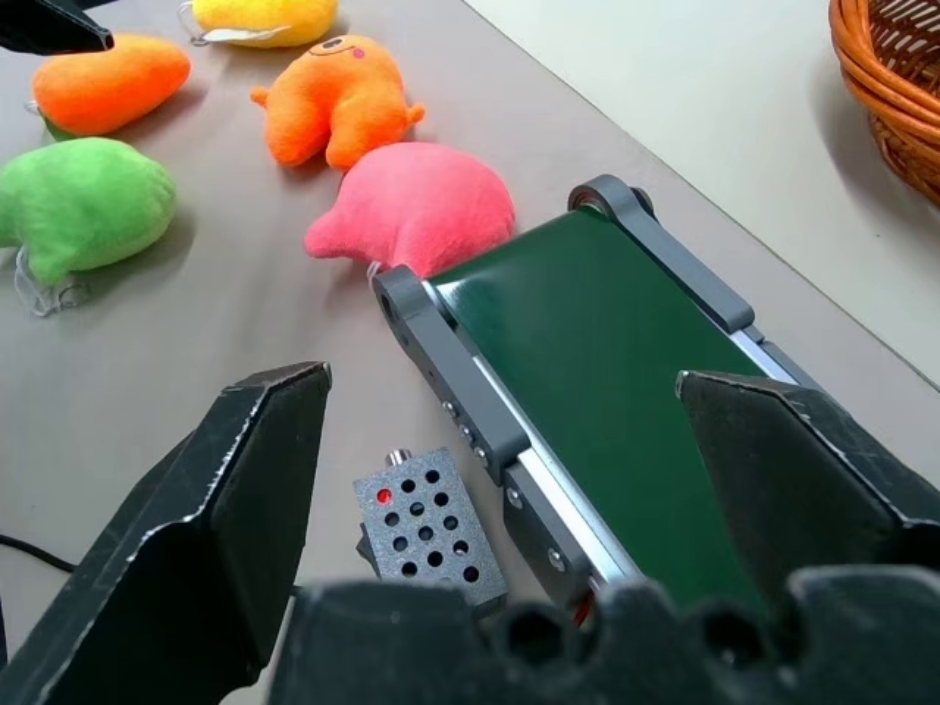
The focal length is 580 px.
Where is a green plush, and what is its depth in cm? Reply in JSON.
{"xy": [82, 199], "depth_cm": 28.8}
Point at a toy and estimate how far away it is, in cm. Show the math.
Position in the image: (109, 82)
Edge pixels: (39, 110), (189, 59)
Span in pixels = sqrt((189 - 39)^2 + (110 - 59)^2) = 158 px
True span: about 9.9 cm
Distance from the camera = focal length * true span / span in pixels = 580 * 9.9 / 158 = 36.3 cm
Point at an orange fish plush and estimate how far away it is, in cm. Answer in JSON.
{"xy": [338, 103], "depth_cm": 34.6}
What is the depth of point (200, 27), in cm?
45.9
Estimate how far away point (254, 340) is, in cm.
29.1
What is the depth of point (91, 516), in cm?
24.3
